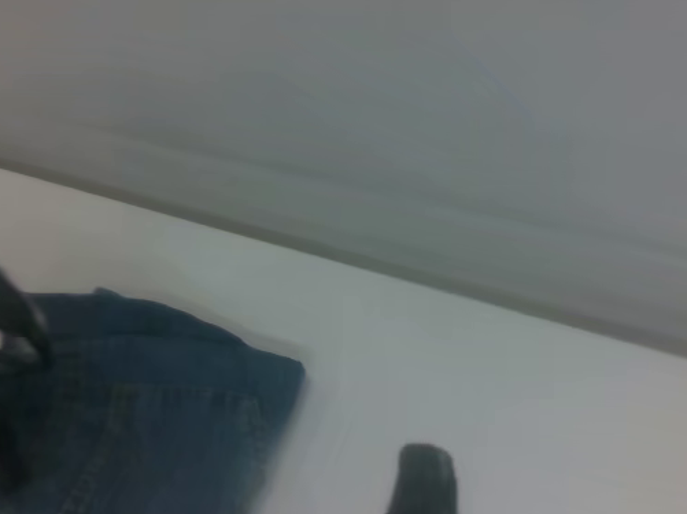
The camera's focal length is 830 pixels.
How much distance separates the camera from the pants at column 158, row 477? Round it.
0.62m
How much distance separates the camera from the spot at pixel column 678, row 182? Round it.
0.64m
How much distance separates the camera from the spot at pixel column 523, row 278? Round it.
0.80m
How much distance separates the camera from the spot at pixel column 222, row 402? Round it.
0.66m
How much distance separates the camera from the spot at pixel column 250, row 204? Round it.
0.86m
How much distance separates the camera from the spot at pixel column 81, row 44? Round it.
0.74m
